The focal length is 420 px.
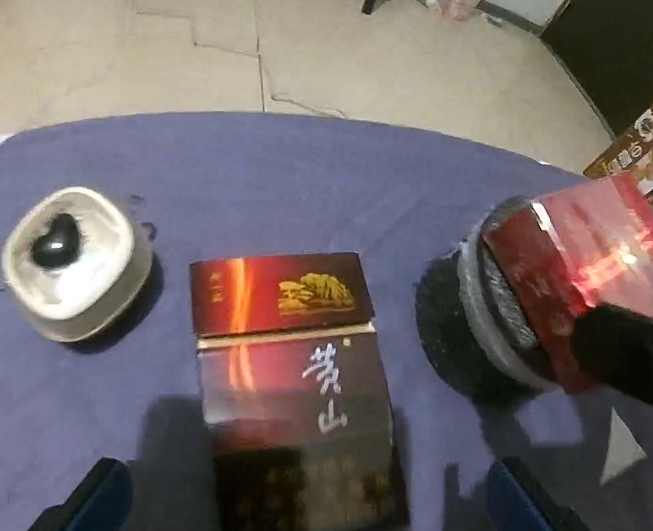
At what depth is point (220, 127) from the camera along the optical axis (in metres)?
0.195

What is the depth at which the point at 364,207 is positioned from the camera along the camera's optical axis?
196 millimetres

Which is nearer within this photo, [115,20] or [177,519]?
[177,519]

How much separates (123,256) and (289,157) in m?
0.101

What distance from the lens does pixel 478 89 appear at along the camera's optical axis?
126.1 cm

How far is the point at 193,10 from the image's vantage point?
3.614ft

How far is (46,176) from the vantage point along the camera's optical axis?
163mm

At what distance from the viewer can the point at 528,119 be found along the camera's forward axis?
1.279 m

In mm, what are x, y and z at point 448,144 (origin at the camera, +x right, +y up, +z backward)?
(70, 72, -234)

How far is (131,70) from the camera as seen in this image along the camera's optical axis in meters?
0.913

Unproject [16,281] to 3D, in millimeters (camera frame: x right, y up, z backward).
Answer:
(-94, 0, -105)

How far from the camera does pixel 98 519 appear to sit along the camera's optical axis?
0.240ft

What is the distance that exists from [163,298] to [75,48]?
46.38 inches

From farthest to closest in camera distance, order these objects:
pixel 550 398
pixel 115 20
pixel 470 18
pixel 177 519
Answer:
pixel 470 18
pixel 115 20
pixel 550 398
pixel 177 519

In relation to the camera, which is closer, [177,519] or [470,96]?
[177,519]

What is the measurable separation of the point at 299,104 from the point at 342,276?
0.909 meters

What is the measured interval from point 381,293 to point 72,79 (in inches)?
42.23
